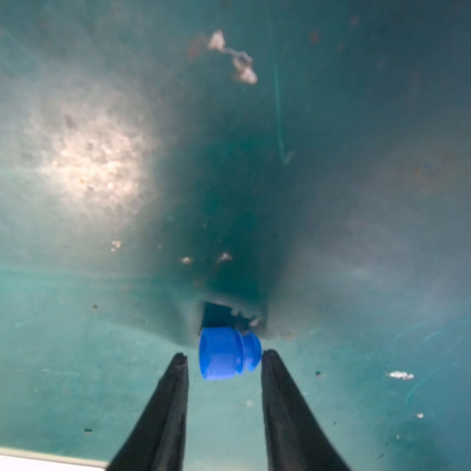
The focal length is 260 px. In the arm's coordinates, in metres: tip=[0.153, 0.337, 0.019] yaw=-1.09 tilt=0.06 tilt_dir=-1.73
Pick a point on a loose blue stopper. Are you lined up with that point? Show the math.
Loose blue stopper: pixel (228, 352)
Going straight down, the gripper lands at: (220, 371)
Gap right in the image ~ 0.003 m
Gap up in the image ~ 0.012 m
Image right, in the arm's axes = (cos(yaw), sin(yaw)) = (cos(-1.09), sin(-1.09)) = (0.462, -0.887)
Image up, in the arm's axes = (-sin(yaw), cos(yaw)) = (0.887, 0.462)
Move = gap right * image right + gap up * image up = 0.003 * (0.462, -0.887) + 0.012 * (0.887, 0.462) = (0.012, 0.003) m
Target = tip + move = (0.153, 0.337) + (0.012, 0.003) = (0.165, 0.340) m
Length of the move = sqrt(0.012**2 + 0.003**2) = 0.012 m
Lined up (within 0.02 m)? 0.012 < 0.02, so yes
